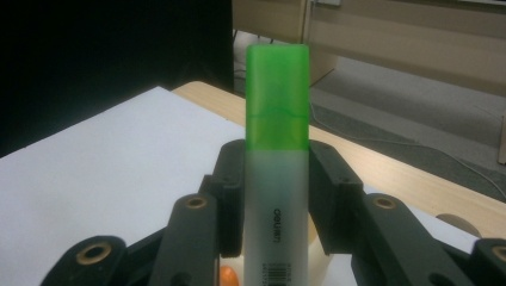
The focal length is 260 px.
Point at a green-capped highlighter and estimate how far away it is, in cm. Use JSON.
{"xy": [278, 62], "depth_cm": 7.9}
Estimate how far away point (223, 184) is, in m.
0.068
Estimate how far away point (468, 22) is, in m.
1.133
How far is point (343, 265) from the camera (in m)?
0.255
